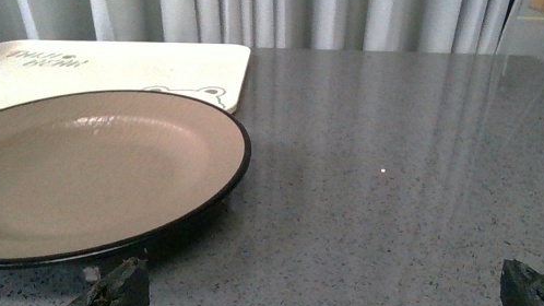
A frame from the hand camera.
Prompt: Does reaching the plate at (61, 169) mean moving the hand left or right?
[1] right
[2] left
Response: [2] left

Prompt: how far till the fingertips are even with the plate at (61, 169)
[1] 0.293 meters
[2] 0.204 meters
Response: [2] 0.204 meters

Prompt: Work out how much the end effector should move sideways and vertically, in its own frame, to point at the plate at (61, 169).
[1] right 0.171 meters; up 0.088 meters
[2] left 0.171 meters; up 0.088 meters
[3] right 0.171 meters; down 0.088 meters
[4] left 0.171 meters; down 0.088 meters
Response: [4] left 0.171 meters; down 0.088 meters

